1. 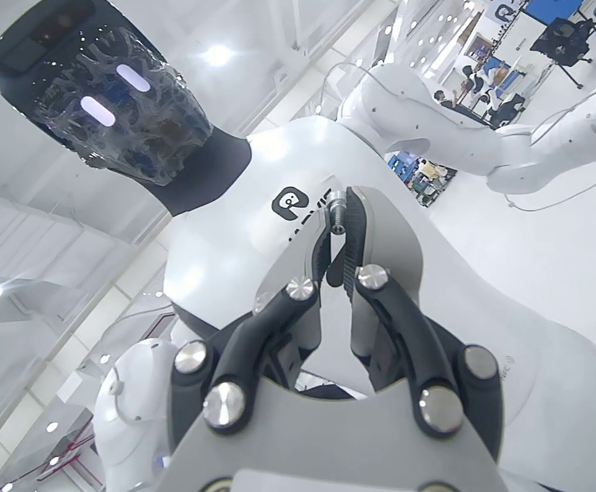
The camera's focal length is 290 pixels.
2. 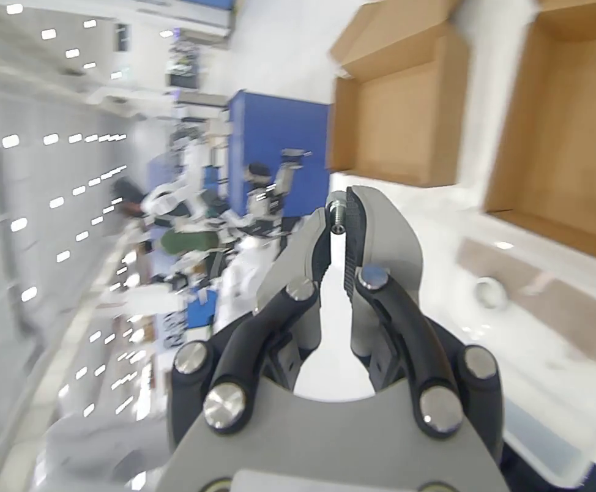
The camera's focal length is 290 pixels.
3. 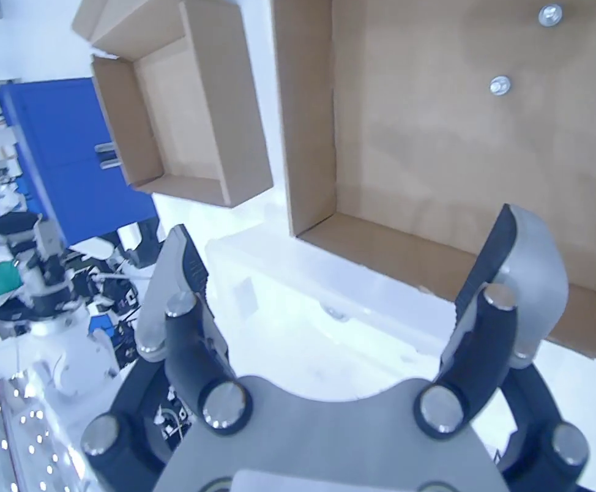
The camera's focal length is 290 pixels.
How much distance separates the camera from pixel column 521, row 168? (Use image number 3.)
0.184 m
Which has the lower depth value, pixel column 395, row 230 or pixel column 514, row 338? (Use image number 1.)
pixel column 395, row 230
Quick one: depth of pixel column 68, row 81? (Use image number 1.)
0.285 m
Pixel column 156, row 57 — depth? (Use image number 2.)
5.223 m
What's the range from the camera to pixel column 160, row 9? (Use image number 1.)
2.544 m
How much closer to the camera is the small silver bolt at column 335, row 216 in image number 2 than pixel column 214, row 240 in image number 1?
0.190 m
